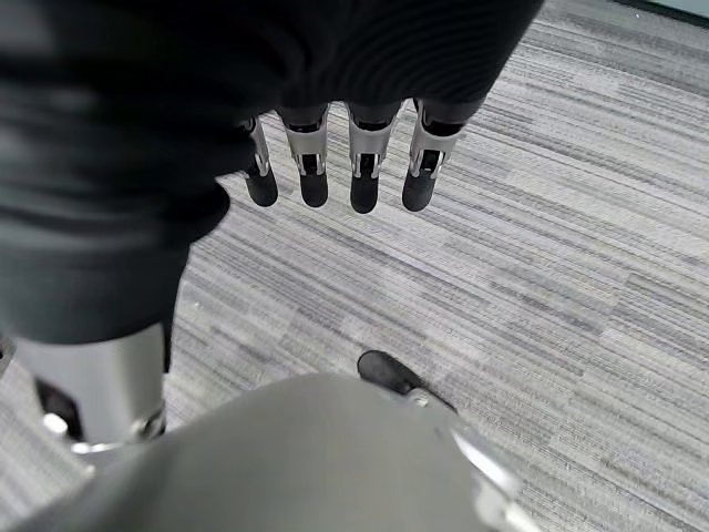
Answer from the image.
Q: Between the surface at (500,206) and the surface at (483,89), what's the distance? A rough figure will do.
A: 540 millimetres.
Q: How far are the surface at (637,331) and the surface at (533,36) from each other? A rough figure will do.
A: 511 millimetres.
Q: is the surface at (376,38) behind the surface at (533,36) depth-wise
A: No.
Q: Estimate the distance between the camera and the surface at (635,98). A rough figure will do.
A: 551 millimetres.
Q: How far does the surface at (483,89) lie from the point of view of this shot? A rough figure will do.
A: 87 millimetres.
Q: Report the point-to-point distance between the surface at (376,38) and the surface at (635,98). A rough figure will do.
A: 716 millimetres.
